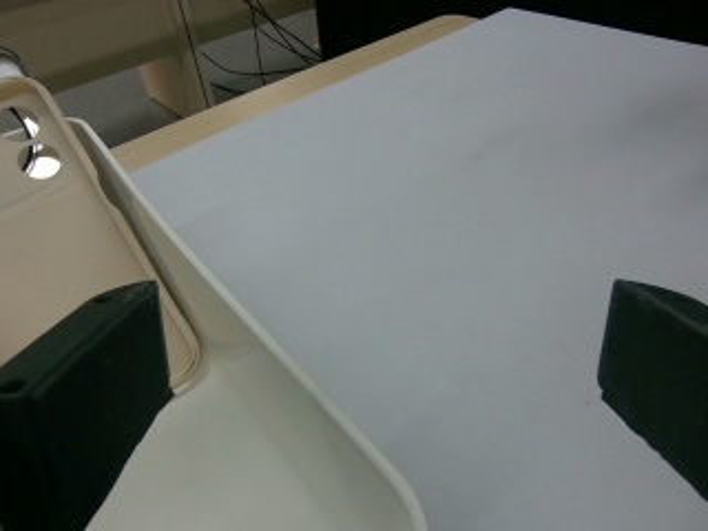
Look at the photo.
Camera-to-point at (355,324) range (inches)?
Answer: 10.3 in
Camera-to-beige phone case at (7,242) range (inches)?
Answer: 8.6 in
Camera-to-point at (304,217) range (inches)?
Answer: 13.1 in
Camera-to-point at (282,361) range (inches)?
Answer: 5.3 in
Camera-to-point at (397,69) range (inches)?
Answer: 20.0 in
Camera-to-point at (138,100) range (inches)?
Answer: 81.6 in
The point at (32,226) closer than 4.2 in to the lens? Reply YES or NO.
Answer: NO
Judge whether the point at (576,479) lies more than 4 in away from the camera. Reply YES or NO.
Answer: YES
